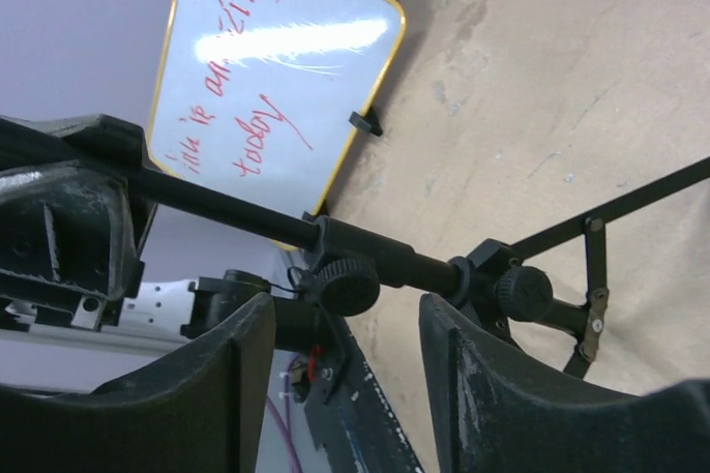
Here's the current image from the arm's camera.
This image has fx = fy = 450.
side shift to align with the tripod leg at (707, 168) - right: 15.6 cm
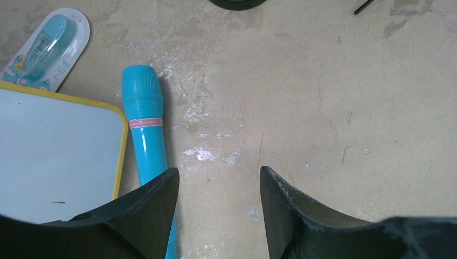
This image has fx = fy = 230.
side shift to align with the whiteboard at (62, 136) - left: 15.4 cm
